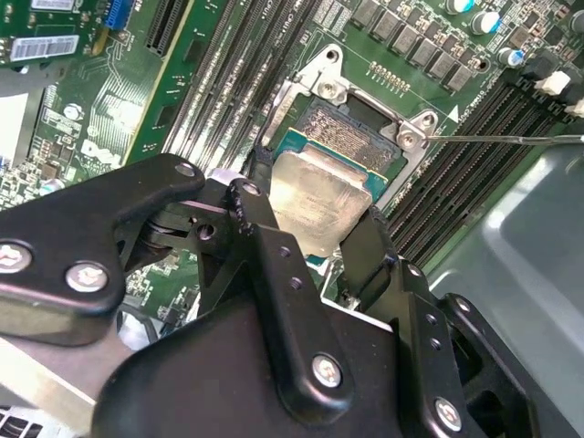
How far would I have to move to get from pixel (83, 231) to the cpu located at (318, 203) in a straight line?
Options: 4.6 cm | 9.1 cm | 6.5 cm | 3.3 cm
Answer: 9.1 cm
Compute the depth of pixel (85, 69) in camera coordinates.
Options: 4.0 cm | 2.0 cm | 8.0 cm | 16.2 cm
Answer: 16.2 cm
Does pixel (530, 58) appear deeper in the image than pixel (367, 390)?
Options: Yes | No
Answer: Yes
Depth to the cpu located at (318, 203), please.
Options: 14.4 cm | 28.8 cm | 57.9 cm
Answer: 14.4 cm
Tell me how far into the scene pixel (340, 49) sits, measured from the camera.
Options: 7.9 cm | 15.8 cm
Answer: 15.8 cm
